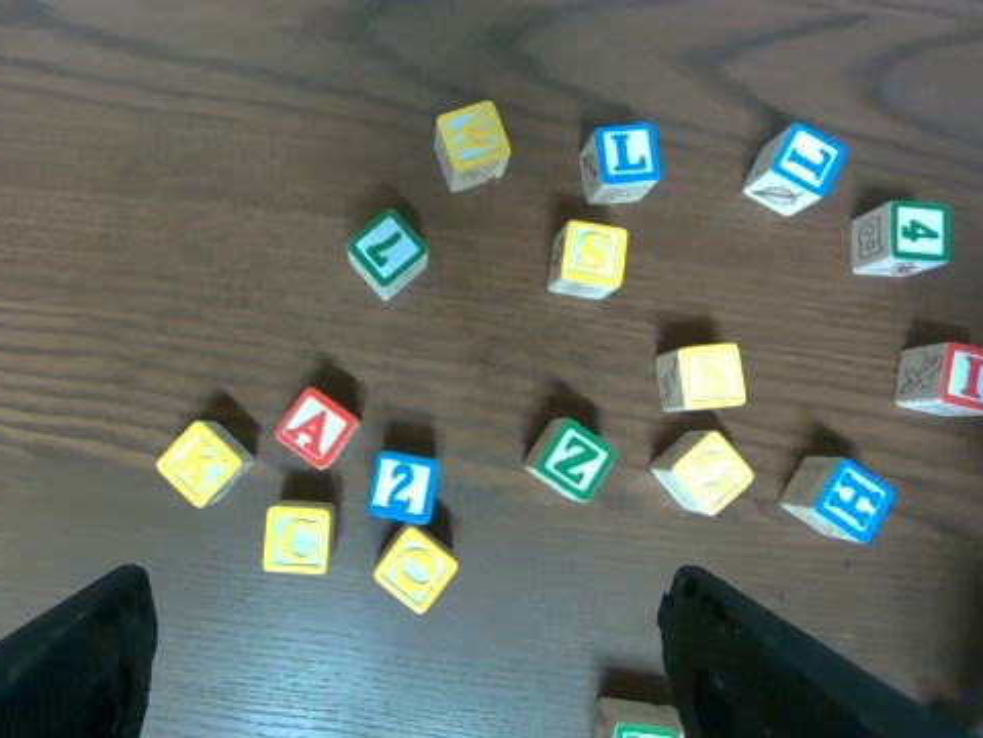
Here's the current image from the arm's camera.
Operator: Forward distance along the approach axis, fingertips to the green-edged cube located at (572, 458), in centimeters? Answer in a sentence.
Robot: Along where the gripper points, the separation between its tips and the green-edged cube located at (572, 458) is 19.4 cm.
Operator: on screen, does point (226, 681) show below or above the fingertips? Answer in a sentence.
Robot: Point (226, 681) appears below the fingertips in the camera image.
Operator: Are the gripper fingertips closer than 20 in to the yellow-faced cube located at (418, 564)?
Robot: Yes
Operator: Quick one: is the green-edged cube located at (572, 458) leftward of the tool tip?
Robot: No
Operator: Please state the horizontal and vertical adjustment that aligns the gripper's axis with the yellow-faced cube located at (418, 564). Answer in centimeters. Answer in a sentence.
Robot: In the gripper's frame, pointing the fingers straight at the yellow-faced cube located at (418, 564) calls for a shift of 0.8 cm to the right and 14.5 cm down.
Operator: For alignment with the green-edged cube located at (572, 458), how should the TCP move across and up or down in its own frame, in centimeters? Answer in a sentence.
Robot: In gripper coordinates, pointing the fingers straight at the green-edged cube located at (572, 458) calls for a shift of 8.1 cm to the right and 10.4 cm down.
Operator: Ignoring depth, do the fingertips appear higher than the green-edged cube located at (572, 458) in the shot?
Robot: No.
